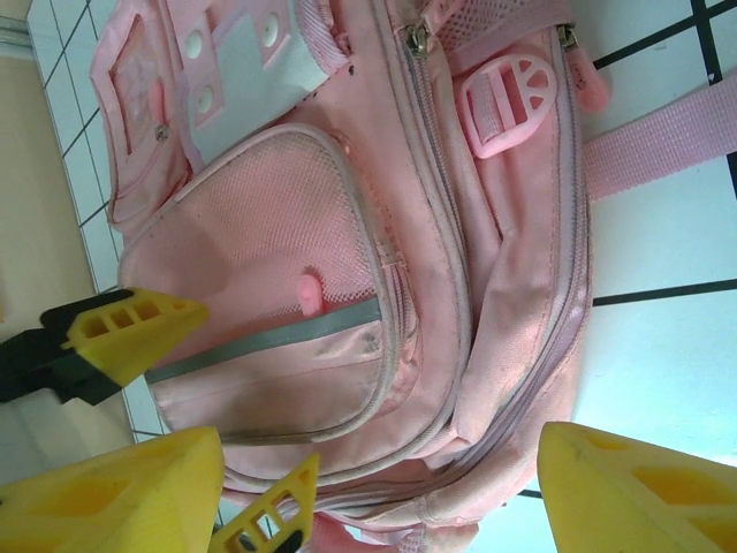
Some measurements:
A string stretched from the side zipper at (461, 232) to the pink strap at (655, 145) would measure 0.08 metres.
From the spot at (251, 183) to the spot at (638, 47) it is 0.18 metres.
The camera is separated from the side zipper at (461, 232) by 0.19 metres.
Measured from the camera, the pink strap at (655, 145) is 0.18 metres away.
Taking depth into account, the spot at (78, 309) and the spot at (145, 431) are 0.48 metres apart.
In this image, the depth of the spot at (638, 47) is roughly 0.18 metres.
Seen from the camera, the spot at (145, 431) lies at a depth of 0.61 metres.
